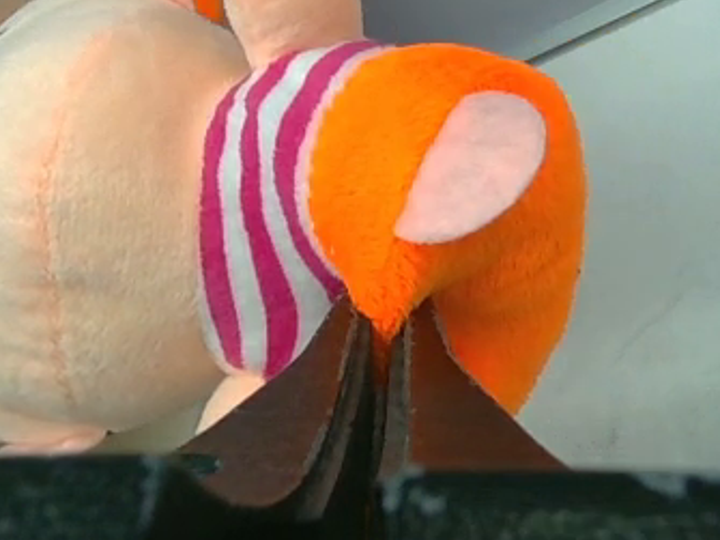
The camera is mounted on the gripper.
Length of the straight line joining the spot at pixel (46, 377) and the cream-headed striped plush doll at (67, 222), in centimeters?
3.4 cm

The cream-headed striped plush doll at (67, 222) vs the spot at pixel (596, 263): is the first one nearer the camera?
yes

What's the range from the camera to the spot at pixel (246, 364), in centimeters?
15.8 cm

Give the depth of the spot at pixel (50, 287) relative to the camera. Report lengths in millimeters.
164 mm

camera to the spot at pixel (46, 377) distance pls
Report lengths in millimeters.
173 mm

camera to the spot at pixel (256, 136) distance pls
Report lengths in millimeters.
150 mm

